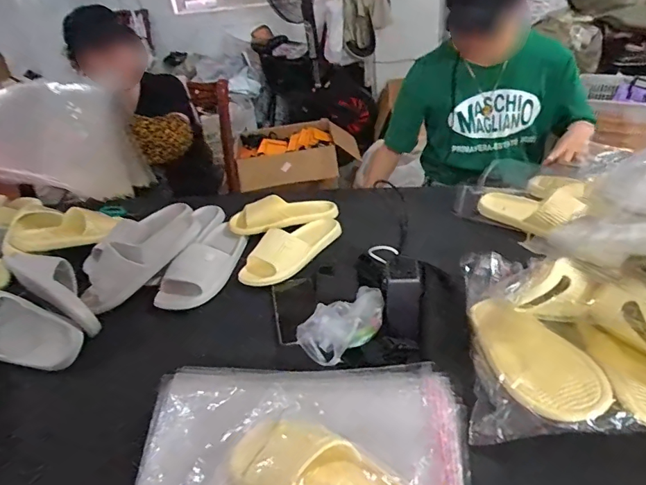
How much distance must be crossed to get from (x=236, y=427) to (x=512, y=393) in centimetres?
35.5

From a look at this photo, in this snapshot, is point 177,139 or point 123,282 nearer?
point 123,282

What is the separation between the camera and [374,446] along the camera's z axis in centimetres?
60.8

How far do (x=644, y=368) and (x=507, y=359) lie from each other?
0.542 feet

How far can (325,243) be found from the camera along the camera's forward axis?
94.3 centimetres

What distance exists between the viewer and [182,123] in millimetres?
1265

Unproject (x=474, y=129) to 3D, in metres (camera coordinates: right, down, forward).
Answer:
(0.416, -0.310, 1.221)

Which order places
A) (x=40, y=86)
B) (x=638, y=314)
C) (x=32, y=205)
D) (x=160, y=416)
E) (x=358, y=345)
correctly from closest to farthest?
(x=638, y=314) < (x=160, y=416) < (x=358, y=345) < (x=40, y=86) < (x=32, y=205)

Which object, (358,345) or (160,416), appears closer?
(160,416)

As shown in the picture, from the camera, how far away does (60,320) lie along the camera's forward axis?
2.675 feet

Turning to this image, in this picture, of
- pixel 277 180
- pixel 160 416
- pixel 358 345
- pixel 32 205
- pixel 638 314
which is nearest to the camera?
pixel 638 314

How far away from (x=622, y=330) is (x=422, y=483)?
309mm

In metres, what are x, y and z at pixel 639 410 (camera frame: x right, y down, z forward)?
(0.350, 0.186, 0.495)

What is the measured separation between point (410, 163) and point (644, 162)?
2.001 meters

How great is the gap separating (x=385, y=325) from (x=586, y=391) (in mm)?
286

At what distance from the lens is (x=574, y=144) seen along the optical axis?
3.605ft

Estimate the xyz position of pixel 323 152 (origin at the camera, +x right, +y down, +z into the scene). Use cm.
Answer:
(0.0, -59.5, 293.3)

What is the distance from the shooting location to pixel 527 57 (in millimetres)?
1139

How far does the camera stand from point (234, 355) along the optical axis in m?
0.845

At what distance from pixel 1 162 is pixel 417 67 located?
1094 mm

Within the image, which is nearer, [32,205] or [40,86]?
[40,86]

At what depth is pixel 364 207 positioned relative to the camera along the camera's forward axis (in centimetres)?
100.1

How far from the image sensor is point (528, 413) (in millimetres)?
539
